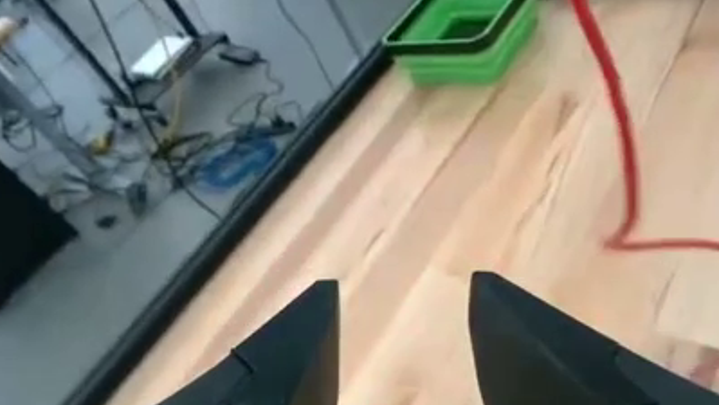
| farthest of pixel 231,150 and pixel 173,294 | pixel 231,150 |
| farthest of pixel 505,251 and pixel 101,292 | pixel 101,292 |
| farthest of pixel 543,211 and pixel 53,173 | pixel 53,173 |
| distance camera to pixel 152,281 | 1.91 m |
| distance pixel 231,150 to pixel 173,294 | 1.84 m |
